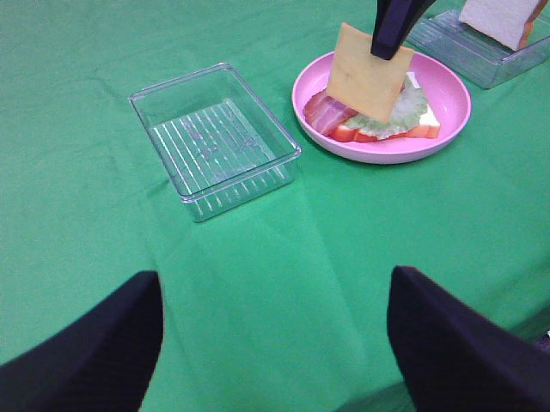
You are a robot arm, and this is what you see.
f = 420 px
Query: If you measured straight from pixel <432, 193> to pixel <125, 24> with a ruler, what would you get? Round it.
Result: approx. 57 cm
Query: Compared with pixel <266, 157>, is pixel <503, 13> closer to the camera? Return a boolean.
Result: false
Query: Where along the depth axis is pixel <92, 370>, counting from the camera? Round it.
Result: approx. 8 cm
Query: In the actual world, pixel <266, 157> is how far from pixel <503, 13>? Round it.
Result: approx. 40 cm
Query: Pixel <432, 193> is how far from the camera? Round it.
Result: approx. 45 cm
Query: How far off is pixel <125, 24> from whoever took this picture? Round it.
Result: approx. 72 cm
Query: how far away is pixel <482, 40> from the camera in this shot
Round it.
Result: approx. 63 cm
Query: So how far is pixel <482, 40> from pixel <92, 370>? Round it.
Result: approx. 70 cm
